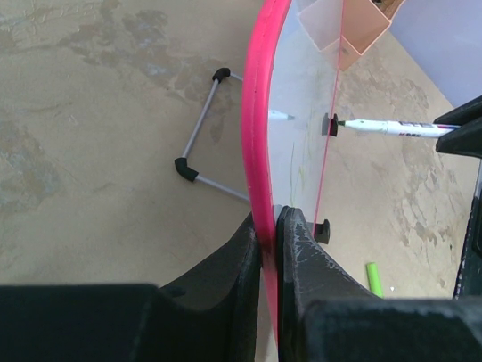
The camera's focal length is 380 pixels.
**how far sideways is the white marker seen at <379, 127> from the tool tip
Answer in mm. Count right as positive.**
+65

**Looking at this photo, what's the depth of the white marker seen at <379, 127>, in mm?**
267

